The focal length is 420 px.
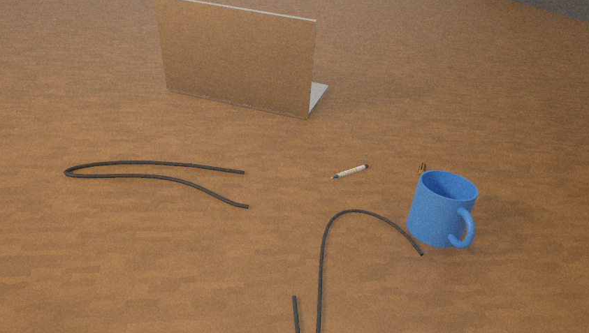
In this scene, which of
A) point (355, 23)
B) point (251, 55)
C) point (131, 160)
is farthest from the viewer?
point (355, 23)

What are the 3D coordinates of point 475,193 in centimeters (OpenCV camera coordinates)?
(24.4, 3.7, 56.7)

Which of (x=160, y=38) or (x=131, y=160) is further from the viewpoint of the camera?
(x=160, y=38)

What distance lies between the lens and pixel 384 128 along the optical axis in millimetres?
922

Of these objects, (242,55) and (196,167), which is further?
(242,55)

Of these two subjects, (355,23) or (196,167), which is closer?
(196,167)

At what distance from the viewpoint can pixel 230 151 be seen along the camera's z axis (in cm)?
75.8

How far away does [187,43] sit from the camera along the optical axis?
0.89 meters

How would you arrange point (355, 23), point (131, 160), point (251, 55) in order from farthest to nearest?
point (355, 23) > point (251, 55) > point (131, 160)

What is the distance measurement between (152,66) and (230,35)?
0.37 meters

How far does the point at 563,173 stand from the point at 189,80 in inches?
31.32

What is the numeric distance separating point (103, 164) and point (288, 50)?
40.2cm

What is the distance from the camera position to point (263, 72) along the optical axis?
0.87 meters

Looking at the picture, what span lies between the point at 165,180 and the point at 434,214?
40.0 cm

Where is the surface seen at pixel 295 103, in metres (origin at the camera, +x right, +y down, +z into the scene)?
(0.003, -0.134, 0.895)

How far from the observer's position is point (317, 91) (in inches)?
41.20

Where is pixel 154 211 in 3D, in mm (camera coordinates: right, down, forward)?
(-195, 63, 583)

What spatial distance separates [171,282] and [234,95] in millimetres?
537

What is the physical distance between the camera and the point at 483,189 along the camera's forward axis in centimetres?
73.2

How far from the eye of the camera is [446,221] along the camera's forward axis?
55.9 centimetres

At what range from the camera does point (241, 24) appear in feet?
2.70

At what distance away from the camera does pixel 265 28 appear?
815mm

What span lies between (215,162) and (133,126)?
0.21 meters
